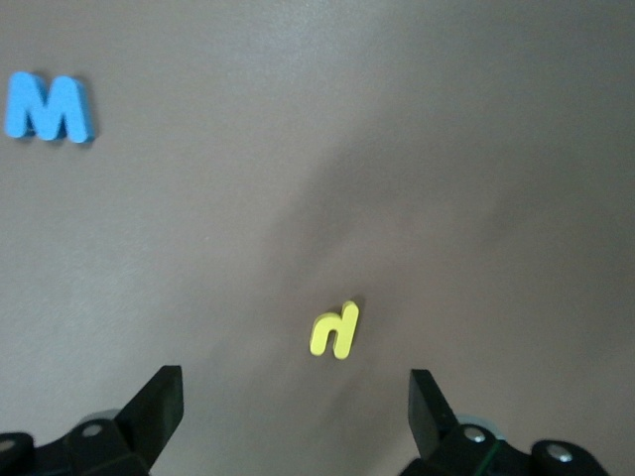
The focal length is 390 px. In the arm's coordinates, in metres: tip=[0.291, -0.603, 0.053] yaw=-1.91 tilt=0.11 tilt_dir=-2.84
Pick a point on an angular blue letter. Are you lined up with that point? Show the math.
Angular blue letter: at (61, 114)
Going straight down, the gripper lands at: (295, 329)
Gap right in the image ~ -0.113 m
Gap up in the image ~ 0.121 m
Image right, in the arm's axes = (cos(yaw), sin(yaw)) = (cos(-1.91), sin(-1.91)) = (-0.333, -0.943)
Image up, in the arm's axes = (-sin(yaw), cos(yaw)) = (0.943, -0.333)
Move = gap right * image right + gap up * image up = -0.113 * (-0.333, -0.943) + 0.121 * (0.943, -0.333) = (0.152, 0.066) m
New position = tip + move = (0.291, -0.603) + (0.152, 0.066) = (0.443, -0.537) m
Length of the move = sqrt(0.152**2 + 0.066**2) = 0.166 m
Lined up (within 0.02 m)? 0.166 >= 0.02, so no
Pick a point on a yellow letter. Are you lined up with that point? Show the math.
Yellow letter: at (344, 322)
Going straight down, the gripper lands at: (295, 329)
Gap right in the image ~ 0.027 m
Gap up in the image ~ 0.006 m
Image right, in the arm's axes = (cos(yaw), sin(yaw)) = (cos(-1.91), sin(-1.91)) = (-0.333, -0.943)
Image up, in the arm's axes = (-sin(yaw), cos(yaw)) = (0.943, -0.333)
Move = gap right * image right + gap up * image up = 0.027 * (-0.333, -0.943) + 0.006 * (0.943, -0.333) = (-0.003, -0.027) m
New position = tip + move = (0.291, -0.603) + (-0.003, -0.027) = (0.288, -0.630) m
Length of the move = sqrt((-0.003)**2 + (-0.027)**2) = 0.027 m
Lined up (within 0.02 m)? 0.027 >= 0.02, so no
